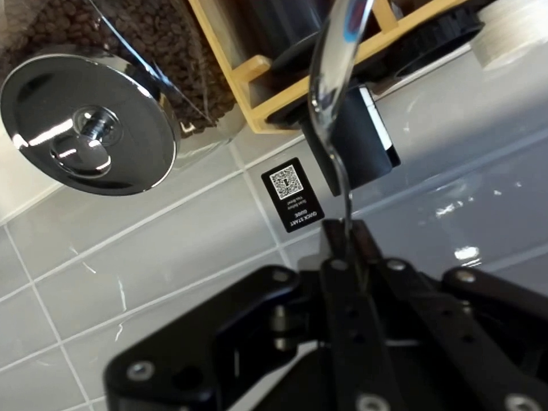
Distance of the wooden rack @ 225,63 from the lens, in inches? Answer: 13.4
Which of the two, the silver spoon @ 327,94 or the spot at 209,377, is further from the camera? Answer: silver spoon @ 327,94
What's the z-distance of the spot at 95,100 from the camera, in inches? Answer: 11.7
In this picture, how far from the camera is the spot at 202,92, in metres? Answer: 0.347
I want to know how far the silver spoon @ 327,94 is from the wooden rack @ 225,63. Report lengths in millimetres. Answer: 216
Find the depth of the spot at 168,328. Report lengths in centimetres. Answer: 9.7
